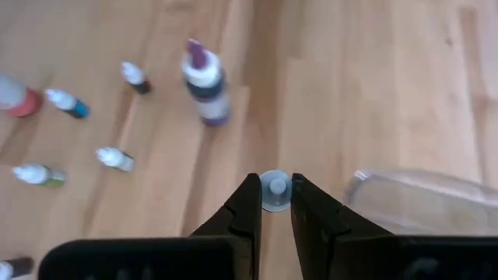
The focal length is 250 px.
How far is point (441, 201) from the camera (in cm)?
26.5
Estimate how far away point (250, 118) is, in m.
0.29
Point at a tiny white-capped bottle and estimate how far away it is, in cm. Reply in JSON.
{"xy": [33, 173], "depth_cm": 22.5}
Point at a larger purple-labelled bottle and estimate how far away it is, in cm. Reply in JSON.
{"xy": [201, 66], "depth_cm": 19.4}
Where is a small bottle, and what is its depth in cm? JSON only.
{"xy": [66, 102], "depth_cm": 25.3}
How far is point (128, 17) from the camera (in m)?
0.33
